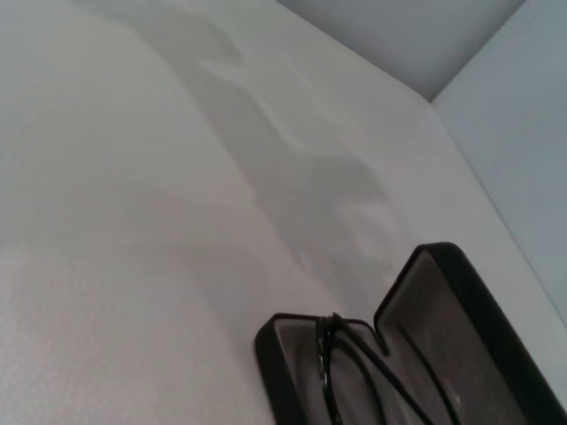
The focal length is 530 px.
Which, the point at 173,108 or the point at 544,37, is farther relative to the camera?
the point at 544,37

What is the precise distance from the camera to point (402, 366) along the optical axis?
226mm

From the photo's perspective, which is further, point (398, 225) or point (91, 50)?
point (398, 225)

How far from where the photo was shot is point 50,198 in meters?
0.19

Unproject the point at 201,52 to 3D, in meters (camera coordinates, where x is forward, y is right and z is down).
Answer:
(0.340, -0.055, -0.102)

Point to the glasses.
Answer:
(377, 361)

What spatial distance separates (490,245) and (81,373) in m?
0.37

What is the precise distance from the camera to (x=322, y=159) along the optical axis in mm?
350

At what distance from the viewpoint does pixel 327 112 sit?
1.338 ft

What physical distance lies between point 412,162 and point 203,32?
20.5 centimetres

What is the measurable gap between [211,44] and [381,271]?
0.18 m

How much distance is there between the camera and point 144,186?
226mm

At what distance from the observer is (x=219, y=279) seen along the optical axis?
0.716 feet

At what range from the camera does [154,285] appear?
0.20 m

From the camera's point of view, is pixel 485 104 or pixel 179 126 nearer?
pixel 179 126

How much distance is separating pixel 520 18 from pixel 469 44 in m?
0.06

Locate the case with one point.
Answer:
[469, 300]

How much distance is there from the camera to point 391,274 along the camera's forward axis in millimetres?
309

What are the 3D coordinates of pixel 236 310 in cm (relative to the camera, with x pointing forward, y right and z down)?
(21.3, -2.1, 3.8)
